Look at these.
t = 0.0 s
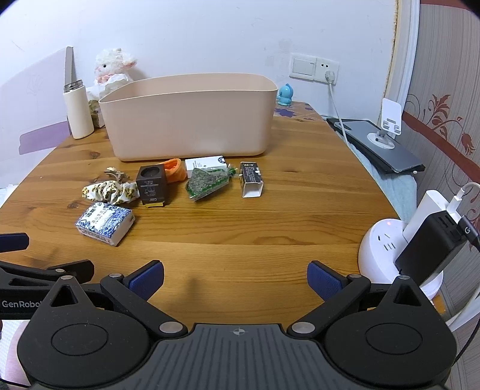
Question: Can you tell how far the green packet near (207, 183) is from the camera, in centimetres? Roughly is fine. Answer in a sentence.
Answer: In this image, the depth of the green packet near (207, 183) is roughly 27 centimeters.

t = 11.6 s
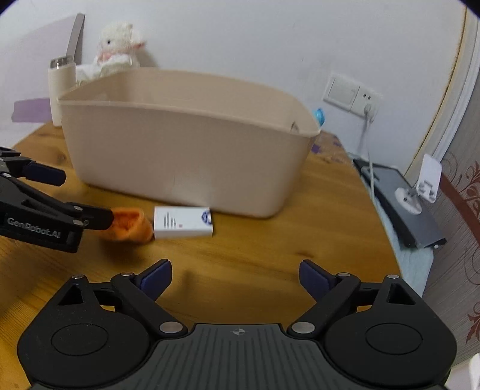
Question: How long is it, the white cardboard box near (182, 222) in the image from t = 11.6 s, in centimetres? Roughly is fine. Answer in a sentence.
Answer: The physical length of the white cardboard box near (182, 222) in the image from t = 11.6 s comes to roughly 6 centimeters.

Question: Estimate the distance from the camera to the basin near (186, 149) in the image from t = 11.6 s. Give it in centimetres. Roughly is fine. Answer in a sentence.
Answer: In camera coordinates, the basin near (186, 149) in the image from t = 11.6 s has a depth of 19 centimeters.

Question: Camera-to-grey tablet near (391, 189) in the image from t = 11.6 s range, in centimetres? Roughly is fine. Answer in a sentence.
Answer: The z-distance from the camera to the grey tablet near (391, 189) in the image from t = 11.6 s is 50 centimeters.

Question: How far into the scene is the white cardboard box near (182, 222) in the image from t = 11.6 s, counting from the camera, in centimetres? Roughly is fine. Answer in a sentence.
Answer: Seen from the camera, the white cardboard box near (182, 222) in the image from t = 11.6 s lies at a depth of 22 centimeters.

